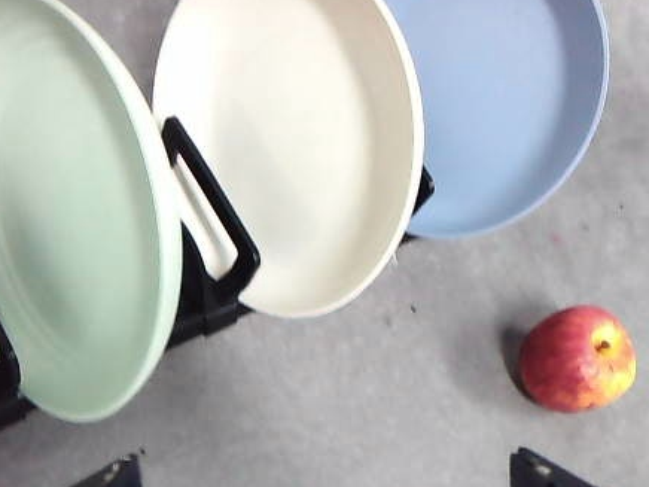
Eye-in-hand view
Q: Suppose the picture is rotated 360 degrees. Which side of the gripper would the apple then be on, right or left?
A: right
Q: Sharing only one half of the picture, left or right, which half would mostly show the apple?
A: right
